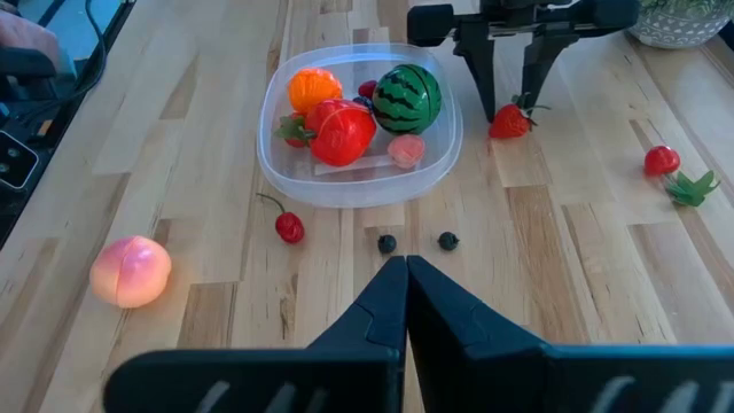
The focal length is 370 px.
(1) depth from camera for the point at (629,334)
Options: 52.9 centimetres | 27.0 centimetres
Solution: 27.0 centimetres
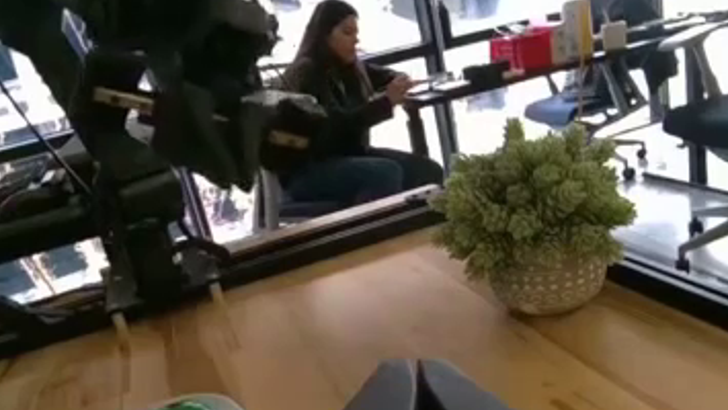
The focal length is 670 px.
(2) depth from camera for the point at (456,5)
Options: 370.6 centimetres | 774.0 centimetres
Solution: 370.6 centimetres
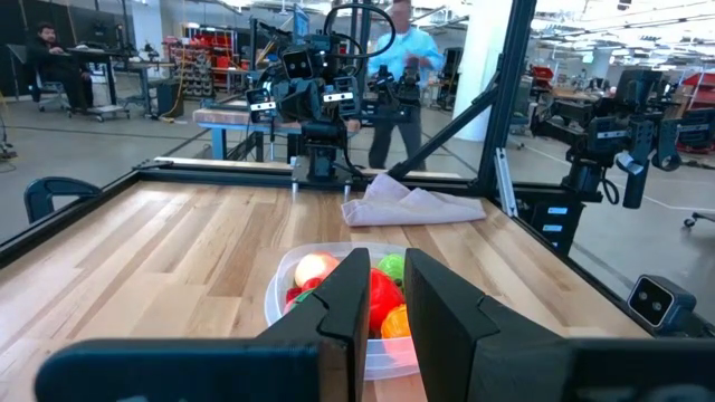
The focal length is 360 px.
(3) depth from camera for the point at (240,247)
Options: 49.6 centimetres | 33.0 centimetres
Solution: 49.6 centimetres
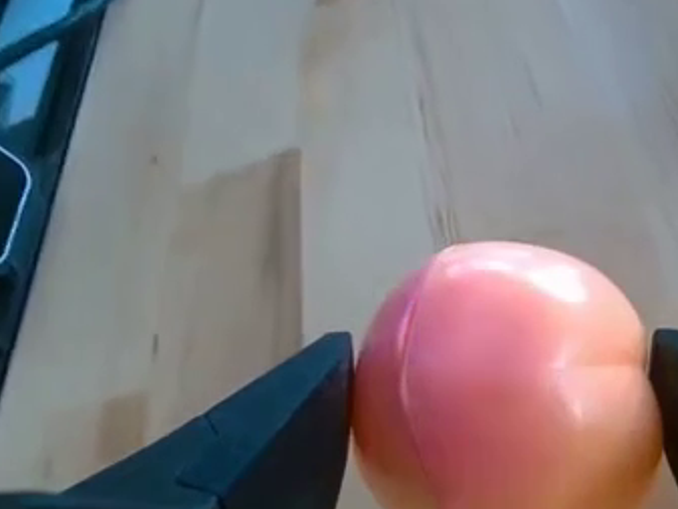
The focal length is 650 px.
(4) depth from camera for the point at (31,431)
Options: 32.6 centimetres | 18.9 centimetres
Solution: 18.9 centimetres
